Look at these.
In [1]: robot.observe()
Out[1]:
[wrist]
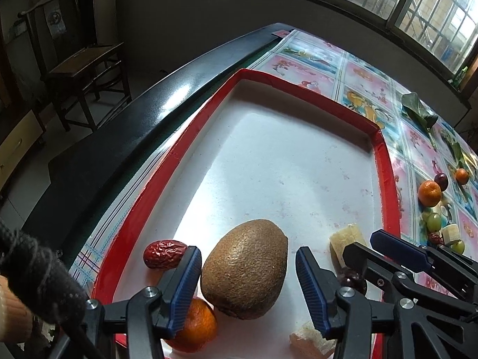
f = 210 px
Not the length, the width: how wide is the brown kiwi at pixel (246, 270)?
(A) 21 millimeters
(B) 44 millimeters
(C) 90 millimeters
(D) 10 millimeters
(B) 44 millimeters
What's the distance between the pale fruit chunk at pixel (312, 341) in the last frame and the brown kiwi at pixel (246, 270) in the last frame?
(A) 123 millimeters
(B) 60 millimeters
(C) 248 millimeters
(B) 60 millimeters
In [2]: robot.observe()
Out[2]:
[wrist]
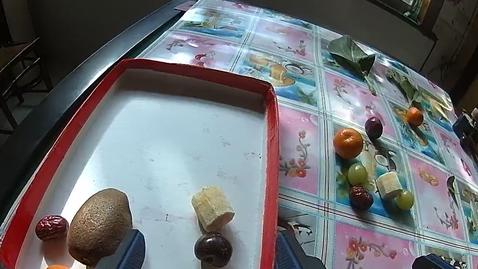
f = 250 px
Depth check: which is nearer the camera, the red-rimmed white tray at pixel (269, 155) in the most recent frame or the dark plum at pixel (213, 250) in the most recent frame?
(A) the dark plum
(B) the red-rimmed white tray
(A) the dark plum
